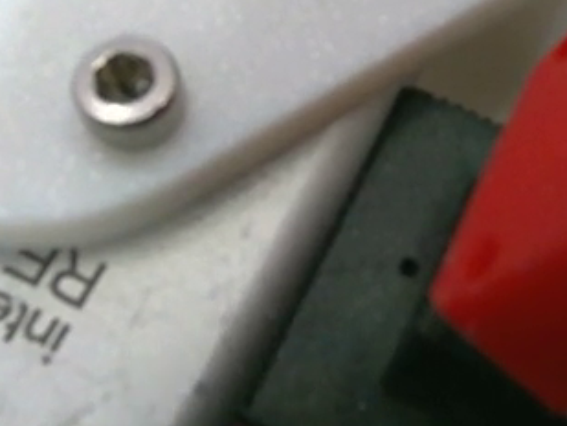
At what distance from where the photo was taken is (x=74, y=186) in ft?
0.141

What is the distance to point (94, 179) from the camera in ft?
0.140

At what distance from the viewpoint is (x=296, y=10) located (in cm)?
4.4

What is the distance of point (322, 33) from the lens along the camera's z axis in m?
0.043

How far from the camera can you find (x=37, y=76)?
0.043 metres

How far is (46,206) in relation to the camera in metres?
0.043

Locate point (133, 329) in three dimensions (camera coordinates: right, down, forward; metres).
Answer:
(-0.008, 0.006, 0.042)

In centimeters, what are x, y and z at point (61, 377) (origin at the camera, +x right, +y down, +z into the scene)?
(-1.1, 0.8, 4.1)

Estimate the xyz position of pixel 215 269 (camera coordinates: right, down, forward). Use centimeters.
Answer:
(-0.4, 0.3, 4.3)

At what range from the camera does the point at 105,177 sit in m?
0.043

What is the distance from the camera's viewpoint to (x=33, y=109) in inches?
1.71

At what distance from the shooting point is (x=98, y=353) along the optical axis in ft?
0.136
